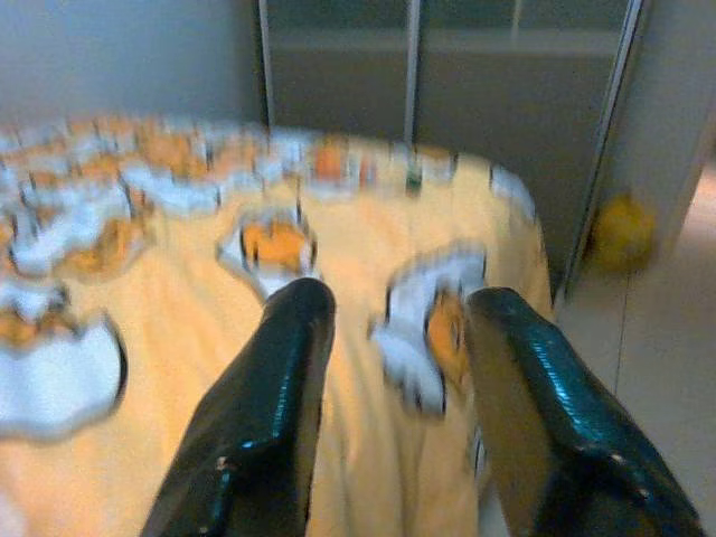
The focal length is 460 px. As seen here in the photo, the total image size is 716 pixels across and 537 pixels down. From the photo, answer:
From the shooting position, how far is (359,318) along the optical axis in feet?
1.45

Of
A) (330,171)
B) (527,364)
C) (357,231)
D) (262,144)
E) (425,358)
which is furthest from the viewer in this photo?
(262,144)

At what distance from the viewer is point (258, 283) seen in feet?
1.49

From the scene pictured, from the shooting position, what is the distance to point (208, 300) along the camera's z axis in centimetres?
42.6

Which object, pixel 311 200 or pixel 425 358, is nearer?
pixel 425 358

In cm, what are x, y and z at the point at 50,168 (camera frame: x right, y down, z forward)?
(-57.1, -18.7, 83.3)

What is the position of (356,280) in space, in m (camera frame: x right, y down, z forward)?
(-0.005, 0.012, 0.491)

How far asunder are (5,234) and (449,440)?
58.7 centimetres

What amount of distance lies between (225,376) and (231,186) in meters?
0.69

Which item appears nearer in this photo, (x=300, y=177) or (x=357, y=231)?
(x=357, y=231)

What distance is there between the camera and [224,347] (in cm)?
36.8

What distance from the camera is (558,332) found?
0.252 ft

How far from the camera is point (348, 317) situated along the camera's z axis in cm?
43.3

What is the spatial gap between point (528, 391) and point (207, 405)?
0.05 m

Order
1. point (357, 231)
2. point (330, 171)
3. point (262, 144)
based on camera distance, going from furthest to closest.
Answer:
point (262, 144)
point (330, 171)
point (357, 231)

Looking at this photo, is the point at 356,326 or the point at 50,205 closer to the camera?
the point at 356,326

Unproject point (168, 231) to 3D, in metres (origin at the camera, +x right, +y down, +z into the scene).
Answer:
(-0.238, -0.048, 0.562)

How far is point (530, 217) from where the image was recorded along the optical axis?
822 mm

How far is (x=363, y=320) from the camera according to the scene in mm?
441

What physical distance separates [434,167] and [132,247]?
53.8 centimetres

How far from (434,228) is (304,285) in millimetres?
536

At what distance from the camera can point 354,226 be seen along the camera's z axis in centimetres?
59.2

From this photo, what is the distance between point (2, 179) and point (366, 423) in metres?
0.79
